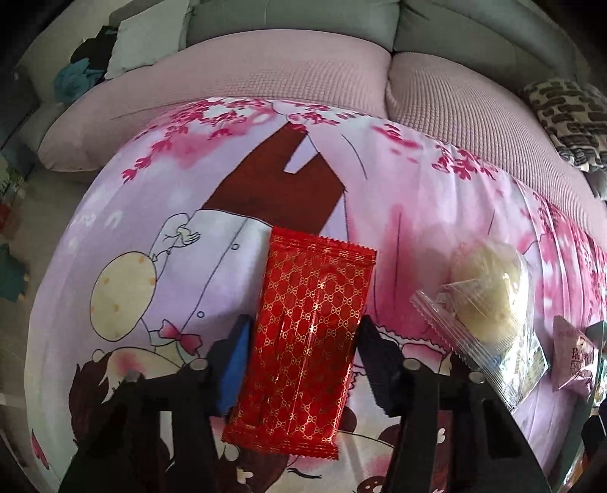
Q: the camera and the spot at pixel 263,375 less than 4.1 cm apart? Write 1 for yes and 0 for no.
A: 0
Q: the camera and the spot at pixel 303,113 less than 9 cm apart? Write 1 for yes and 0 for no.
A: 0
Q: the camera and the spot at pixel 415,246 less than 9 cm apart? Write 1 for yes and 0 for no.
A: 0
Q: the camera and the spot at pixel 306,232 less than 20 cm apart? Write 1 for yes and 0 for no.
A: 1
Q: the camera and the spot at pixel 180,349 less than 6 cm apart? Write 1 for yes and 0 for no.
A: 0
Q: the camera and the spot at pixel 313,167 less than 30 cm apart? Write 1 for yes and 0 for no.
A: 1
Q: How far from the camera would you say the spot at pixel 491,363 is? Tell me briefly.
A: 8.4 cm from the camera.
